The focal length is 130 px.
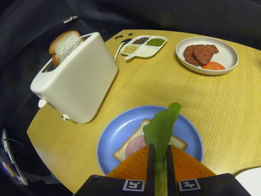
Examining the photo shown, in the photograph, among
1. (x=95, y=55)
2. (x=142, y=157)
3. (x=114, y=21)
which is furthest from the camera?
(x=114, y=21)

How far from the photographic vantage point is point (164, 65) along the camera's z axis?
14.32 inches

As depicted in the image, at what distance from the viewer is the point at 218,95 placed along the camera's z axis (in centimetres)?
24.8

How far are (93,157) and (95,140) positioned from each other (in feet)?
0.173

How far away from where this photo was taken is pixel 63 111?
26.5 centimetres

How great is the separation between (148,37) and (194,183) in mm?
556

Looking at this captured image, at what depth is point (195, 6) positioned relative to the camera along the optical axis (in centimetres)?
34.4

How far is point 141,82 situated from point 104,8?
68.9 cm

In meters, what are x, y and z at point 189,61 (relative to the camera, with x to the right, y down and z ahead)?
(0.161, -0.120, 0.319)

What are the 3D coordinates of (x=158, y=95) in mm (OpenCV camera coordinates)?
(68, -8, 307)

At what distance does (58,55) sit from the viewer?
8.66 inches

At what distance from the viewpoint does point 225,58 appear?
0.981 feet

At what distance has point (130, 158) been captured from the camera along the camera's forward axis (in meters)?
0.114

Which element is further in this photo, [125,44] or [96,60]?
[125,44]

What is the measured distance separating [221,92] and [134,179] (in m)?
0.288

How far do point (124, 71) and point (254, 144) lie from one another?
0.426 metres

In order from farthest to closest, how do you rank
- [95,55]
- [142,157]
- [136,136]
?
[95,55] → [136,136] → [142,157]

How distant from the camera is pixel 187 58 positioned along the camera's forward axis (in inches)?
12.93

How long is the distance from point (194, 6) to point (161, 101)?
0.484 m

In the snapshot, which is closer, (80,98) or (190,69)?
(80,98)

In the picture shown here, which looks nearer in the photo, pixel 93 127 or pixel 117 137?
pixel 117 137

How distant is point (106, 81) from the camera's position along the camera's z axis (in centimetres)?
34.0

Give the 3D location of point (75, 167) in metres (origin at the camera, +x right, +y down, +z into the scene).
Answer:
(-0.160, 0.204, 0.265)
